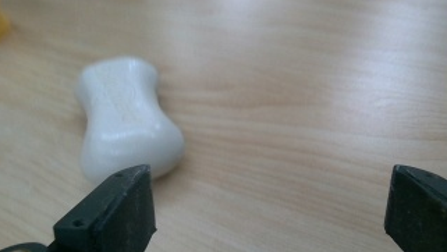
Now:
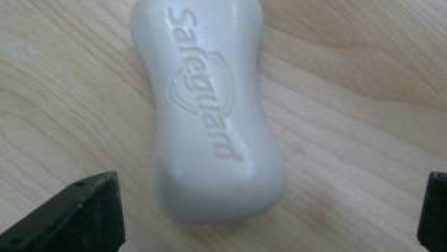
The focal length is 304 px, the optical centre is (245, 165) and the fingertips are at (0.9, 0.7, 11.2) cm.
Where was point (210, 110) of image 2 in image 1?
[119, 101]
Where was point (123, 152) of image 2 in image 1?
[67, 171]
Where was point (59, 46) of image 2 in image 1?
[25, 124]
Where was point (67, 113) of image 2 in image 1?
[25, 157]
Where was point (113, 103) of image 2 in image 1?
[61, 145]
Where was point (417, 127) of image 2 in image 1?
[282, 115]
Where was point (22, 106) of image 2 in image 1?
out of view
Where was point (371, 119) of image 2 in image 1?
[249, 117]
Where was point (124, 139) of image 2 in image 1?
[69, 163]
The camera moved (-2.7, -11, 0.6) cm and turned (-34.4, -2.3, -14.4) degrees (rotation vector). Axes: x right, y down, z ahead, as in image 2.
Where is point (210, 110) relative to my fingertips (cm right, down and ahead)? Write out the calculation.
In image 1: (119, 101)
Lens distortion: small
With the camera's turn undone = (119, 101) rotated by (34.4, 2.3, 14.4) degrees = (138, -197)
Disparity in y = -197 − 110 = -307 px
Pixels from centre = -197 − 165 = -362 px
Depth = (focal length × move down − pixels from centre × move ahead) ÷ disparity = (304 × (-11) − (-362) × 0.6) ÷ (-307) = (-3344 − (-217.2)) ÷ (-307) = -3126.8 ÷ (-307) = 10.2 cm
Right of the camera = (x − centre x) × depth ÷ focal length = (210 − 245) × 10.2 ÷ 304 = -1.2 cm
Down from the camera = (y − centre y) × depth ÷ focal length = (110 − 165) × 10.2 ÷ 304 = -1.8 cm
From the fingertips = (right, down, depth) − fingertips = (-1.2, -1.8, 10.2) − (0.9, 0.7, 11.2) = (-2.1, -2.5, -1.0) cm
Between the fingers? no
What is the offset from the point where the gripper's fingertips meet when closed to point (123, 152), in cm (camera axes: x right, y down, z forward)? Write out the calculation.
In image 1: (67, 171)
Lens distortion: small
With the camera's turn undone = (67, 171) rotated by (34.4, 2.3, 14.4) degrees = (73, -89)
Disparity in y = -89 − 152 = -241 px
Pixels from centre = -89 − 165 = -254 px
Depth = (focal length × move down − pixels from centre × move ahead) ÷ disparity = (304 × (-11) − (-254) × 0.6) ÷ (-241) = (-3344 − (-152.4)) ÷ (-241) = -3191.6 ÷ (-241) = 13.2 cm
Right of the camera = (x − centre x) × depth ÷ focal length = (123 − 245) × 13.2 ÷ 304 = -5.3 cm
Down from the camera = (y − centre y) × depth ÷ focal length = (152 − 165) × 13.2 ÷ 304 = -0.6 cm
From the fingertips = (right, down, depth) − fingertips = (-5.3, -0.6, 13.2) − (0.9, 0.7, 11.2) = (-6.2, -1.3, 2.0) cm
Between the fingers? no
